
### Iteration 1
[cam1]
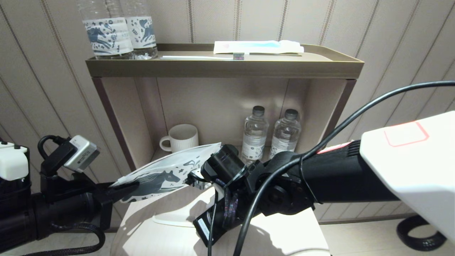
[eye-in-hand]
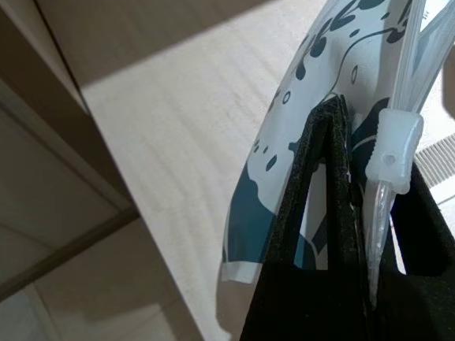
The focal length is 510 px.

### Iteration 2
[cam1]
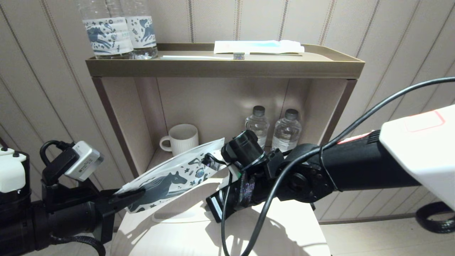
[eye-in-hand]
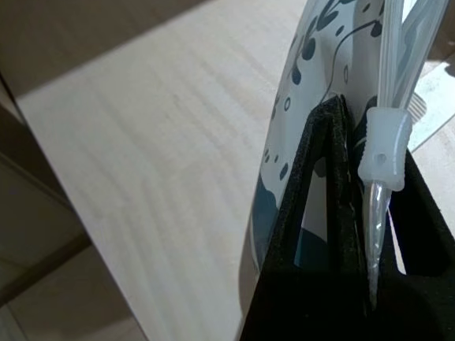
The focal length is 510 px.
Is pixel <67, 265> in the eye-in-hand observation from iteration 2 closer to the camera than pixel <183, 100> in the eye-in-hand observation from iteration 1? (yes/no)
No

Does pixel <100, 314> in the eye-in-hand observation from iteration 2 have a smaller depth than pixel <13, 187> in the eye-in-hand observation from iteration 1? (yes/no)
No

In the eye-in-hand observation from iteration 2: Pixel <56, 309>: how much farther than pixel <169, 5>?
28.5 inches

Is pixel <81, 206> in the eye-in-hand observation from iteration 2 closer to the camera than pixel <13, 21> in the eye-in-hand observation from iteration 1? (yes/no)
No

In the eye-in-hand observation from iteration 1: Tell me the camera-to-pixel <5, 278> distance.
37.9 inches

